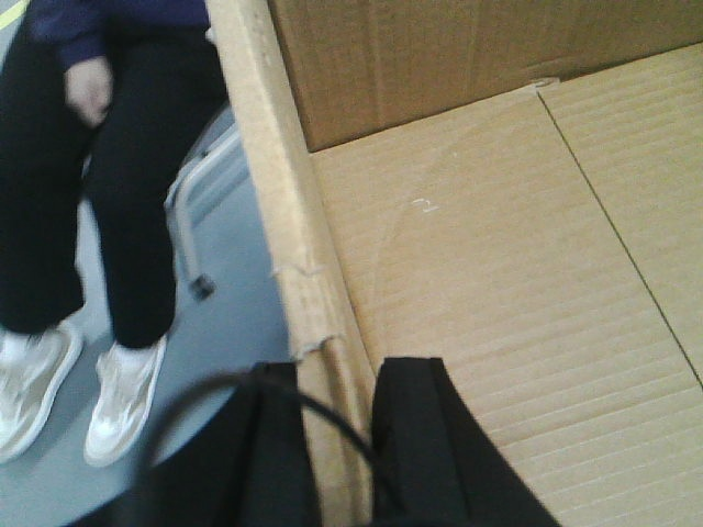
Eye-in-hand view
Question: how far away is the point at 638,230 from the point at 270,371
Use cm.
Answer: 27.9

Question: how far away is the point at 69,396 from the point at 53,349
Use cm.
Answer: 9.4

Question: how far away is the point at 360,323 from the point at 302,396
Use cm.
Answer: 20.6

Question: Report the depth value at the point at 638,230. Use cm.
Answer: 31.4

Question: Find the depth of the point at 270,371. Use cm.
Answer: 10.9

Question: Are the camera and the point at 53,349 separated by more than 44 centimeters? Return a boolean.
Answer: True

